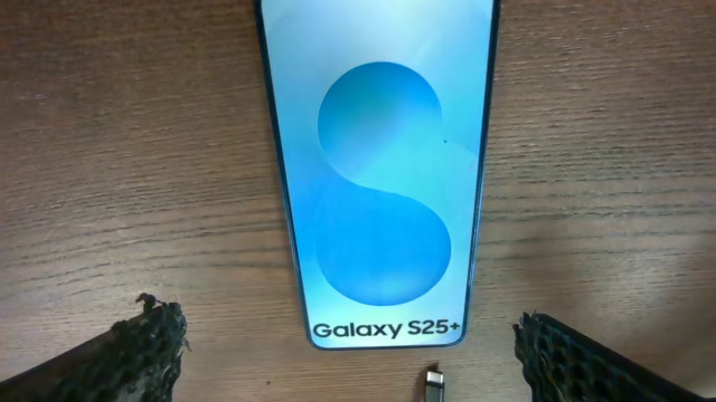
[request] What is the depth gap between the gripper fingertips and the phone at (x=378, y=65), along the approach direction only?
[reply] About 5.6 cm.
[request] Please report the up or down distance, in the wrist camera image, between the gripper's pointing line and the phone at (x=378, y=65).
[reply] 6.0 cm up.
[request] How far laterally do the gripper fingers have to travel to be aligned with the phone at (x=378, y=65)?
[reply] 0.7 cm right.
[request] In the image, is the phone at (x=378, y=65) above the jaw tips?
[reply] Yes.
